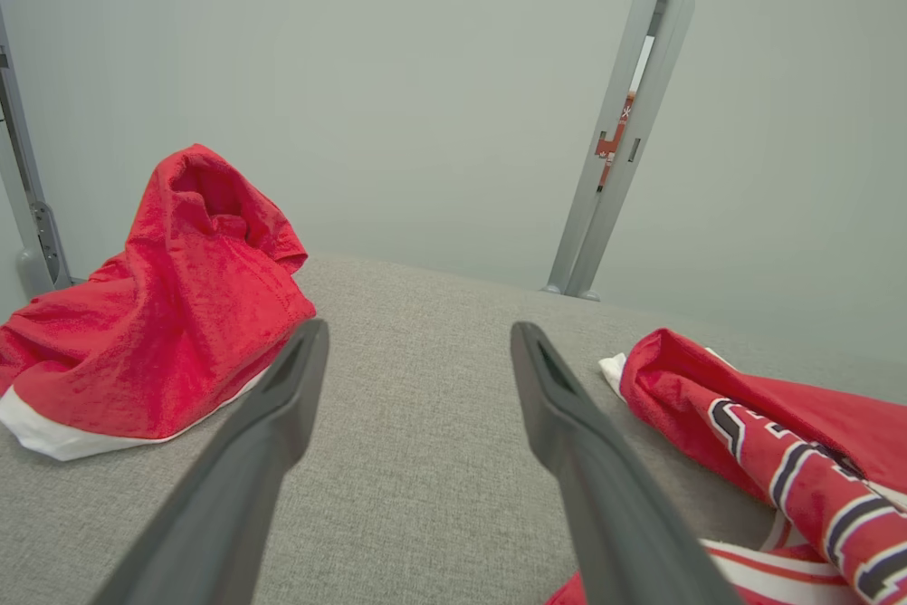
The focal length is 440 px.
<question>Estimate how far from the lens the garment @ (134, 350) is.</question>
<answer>~22.6 centimetres</answer>
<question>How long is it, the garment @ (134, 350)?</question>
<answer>~20.1 centimetres</answer>
